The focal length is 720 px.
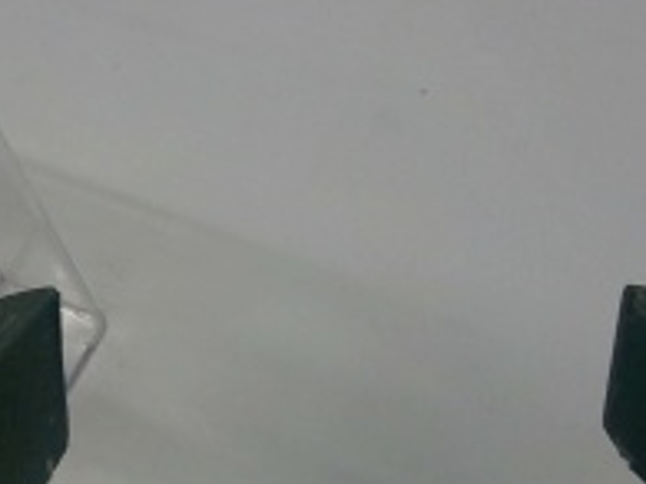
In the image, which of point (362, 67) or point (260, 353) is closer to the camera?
point (260, 353)

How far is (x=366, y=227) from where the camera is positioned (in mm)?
246

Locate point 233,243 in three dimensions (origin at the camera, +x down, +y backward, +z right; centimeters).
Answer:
(0.1, -24.4, -3.1)

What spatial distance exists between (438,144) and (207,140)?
3.35 inches

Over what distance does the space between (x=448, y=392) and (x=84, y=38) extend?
0.21 m

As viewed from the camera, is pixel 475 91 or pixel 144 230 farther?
pixel 475 91

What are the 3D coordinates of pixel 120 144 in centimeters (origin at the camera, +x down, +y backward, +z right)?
(-3.7, -27.1, -7.7)

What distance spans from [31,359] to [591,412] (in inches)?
6.68

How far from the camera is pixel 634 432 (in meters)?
0.09

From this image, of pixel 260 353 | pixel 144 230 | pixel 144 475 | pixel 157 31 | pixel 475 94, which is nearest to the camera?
pixel 144 475

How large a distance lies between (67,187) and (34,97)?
0.169 feet

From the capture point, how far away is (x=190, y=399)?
0.21 metres

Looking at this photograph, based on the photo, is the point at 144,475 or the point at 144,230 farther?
the point at 144,230

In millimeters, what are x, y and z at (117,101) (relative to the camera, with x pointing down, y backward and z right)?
(-56, -284, -82)

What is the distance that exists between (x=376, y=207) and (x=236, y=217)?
0.05 m

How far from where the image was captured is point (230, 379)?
8.51 inches

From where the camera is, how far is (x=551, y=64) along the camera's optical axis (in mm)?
285

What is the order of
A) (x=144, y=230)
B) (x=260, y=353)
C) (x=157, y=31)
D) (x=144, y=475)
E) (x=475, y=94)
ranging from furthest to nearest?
1. (x=157, y=31)
2. (x=475, y=94)
3. (x=144, y=230)
4. (x=260, y=353)
5. (x=144, y=475)

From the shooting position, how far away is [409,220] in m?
0.25

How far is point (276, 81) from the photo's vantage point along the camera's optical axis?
28.6 cm

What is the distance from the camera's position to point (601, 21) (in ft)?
0.97

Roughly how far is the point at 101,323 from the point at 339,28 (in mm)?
156

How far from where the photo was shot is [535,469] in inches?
7.87
